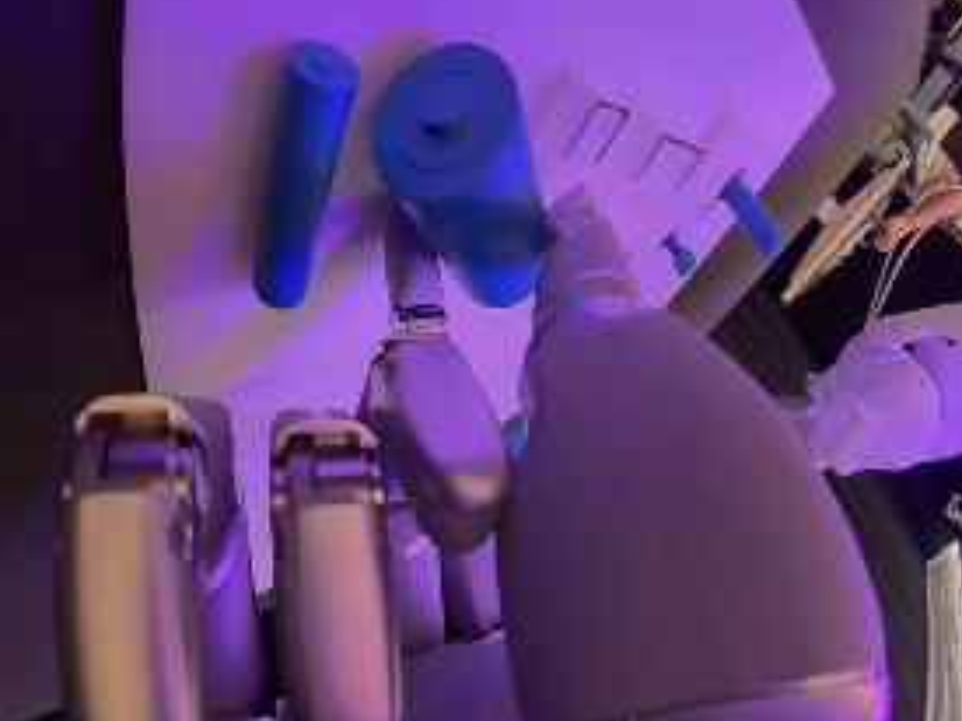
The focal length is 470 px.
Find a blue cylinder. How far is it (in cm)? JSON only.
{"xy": [320, 85], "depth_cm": 7.4}
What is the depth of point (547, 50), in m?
0.119
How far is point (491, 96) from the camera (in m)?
0.090
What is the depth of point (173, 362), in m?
0.112
